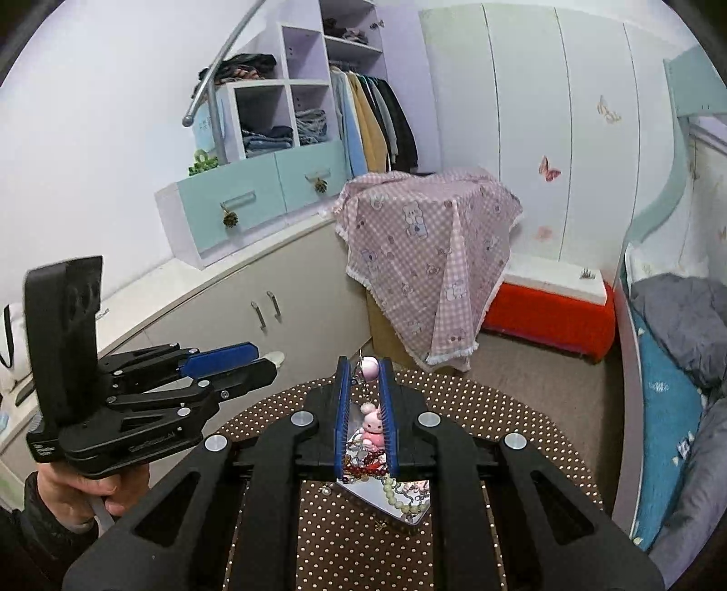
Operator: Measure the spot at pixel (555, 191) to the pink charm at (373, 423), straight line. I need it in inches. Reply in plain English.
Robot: The 3D distance between the spot at pixel (555, 191) and the pink charm at (373, 423) comes to 56.7 in.
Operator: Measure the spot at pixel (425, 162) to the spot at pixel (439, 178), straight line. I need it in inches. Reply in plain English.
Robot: The 3D distance between the spot at pixel (425, 162) and the spot at pixel (439, 178) comes to 12.1 in.
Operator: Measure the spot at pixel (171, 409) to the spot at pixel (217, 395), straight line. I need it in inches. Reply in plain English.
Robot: The 3D distance between the spot at pixel (171, 409) and the spot at pixel (217, 395) comes to 1.2 in.
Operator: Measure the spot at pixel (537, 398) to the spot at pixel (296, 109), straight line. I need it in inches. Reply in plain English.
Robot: The 3D distance between the spot at pixel (537, 398) and the spot at pixel (296, 109) comes to 64.9 in.
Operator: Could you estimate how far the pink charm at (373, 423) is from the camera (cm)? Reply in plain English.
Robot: The z-distance from the camera to the pink charm at (373, 423) is 31.9 cm.
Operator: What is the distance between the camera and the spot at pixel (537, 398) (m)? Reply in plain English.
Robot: The depth of the spot at pixel (537, 398) is 1.023 m.
